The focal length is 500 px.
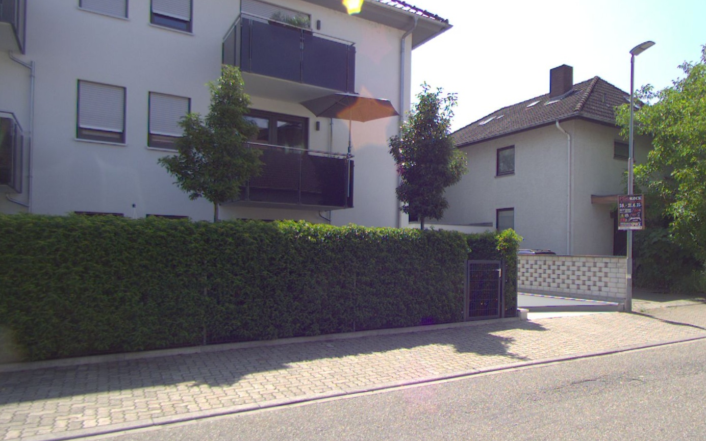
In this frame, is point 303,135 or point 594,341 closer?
point 594,341

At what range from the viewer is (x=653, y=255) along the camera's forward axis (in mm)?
17701

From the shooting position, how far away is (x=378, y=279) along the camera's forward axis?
9256mm

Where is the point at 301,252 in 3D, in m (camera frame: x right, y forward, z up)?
(-0.85, 8.58, -0.52)

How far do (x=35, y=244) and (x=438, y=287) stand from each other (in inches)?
257

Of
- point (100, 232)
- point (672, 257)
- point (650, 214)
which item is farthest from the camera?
point (650, 214)

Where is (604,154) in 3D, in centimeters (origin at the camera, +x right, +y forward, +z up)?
(1055, 2016, 270)

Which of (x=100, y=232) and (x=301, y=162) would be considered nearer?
(x=100, y=232)

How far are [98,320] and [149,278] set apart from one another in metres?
0.82

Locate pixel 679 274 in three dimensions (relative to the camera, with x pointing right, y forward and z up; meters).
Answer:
(11.14, 15.94, -1.75)

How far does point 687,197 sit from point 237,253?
13.7 m

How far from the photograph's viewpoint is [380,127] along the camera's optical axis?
15.2m

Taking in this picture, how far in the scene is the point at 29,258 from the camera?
272 inches

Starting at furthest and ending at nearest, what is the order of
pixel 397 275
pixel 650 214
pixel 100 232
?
1. pixel 650 214
2. pixel 397 275
3. pixel 100 232

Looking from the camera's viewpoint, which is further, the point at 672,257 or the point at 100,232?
the point at 672,257

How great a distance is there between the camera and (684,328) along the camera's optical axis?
943cm

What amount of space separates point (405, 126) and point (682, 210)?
10146mm

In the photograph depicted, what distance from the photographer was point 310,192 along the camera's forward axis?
12242 mm

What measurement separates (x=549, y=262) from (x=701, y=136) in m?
6.57

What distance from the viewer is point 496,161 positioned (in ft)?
75.8

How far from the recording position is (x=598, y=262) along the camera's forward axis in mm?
13078

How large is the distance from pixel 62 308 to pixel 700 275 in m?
17.2

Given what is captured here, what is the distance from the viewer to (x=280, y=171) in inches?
469
